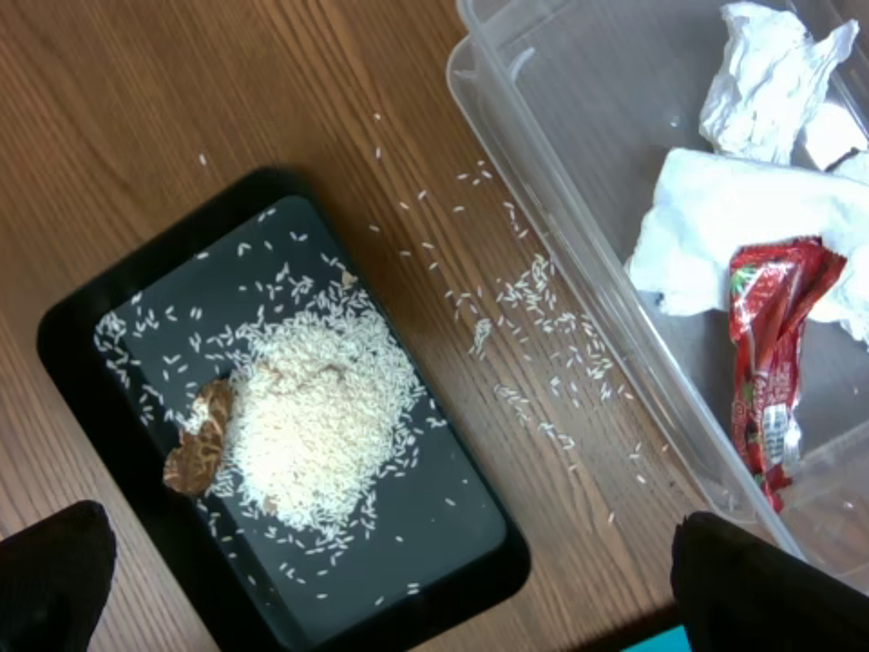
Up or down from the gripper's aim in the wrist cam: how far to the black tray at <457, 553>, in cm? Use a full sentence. For the arm to point straight at the black tray at <457, 553>, its up/down shift in the gripper's own frame is 21.0 cm down.
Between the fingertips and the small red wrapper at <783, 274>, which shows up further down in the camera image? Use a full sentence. The fingertips are further down in the camera image.
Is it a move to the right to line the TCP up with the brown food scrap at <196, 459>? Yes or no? No.
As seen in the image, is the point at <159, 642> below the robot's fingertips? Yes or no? Yes.
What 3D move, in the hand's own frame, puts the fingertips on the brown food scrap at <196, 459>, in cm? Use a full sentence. It's 11.9 cm to the left, 15.0 cm down and 20.7 cm forward.
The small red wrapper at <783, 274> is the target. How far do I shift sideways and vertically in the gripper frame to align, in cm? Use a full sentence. Move the gripper 19.5 cm to the right and 3.3 cm down.
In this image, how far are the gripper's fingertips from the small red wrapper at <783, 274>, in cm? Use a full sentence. The gap between the jaw tips and the small red wrapper at <783, 274> is about 28.7 cm.
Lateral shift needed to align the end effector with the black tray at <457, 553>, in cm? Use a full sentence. The lateral move that lines the hand up with the black tray at <457, 553> is 3.7 cm to the right.
